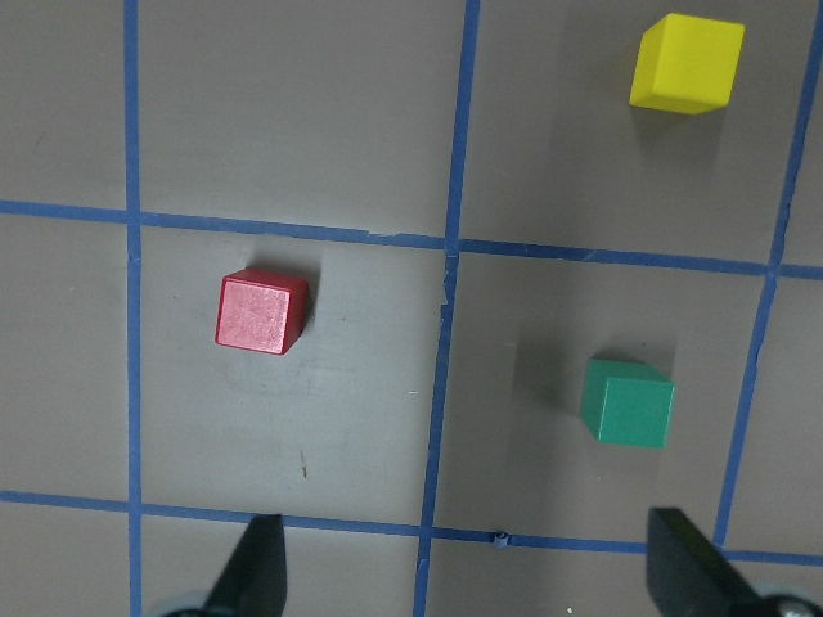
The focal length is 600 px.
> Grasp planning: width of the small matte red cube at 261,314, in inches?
2.5 inches
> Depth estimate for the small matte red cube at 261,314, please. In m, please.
0.406 metres
